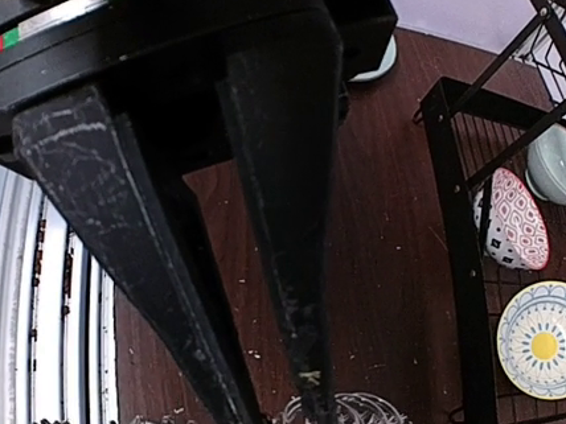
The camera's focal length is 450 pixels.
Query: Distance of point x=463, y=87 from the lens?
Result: Around 51.0 cm
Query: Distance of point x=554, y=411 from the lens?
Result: Around 40.8 cm
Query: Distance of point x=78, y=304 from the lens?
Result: Around 35.6 cm
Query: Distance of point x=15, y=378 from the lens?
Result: Around 31.2 cm
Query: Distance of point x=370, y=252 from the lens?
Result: Around 45.6 cm
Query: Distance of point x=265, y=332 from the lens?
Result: Around 39.2 cm
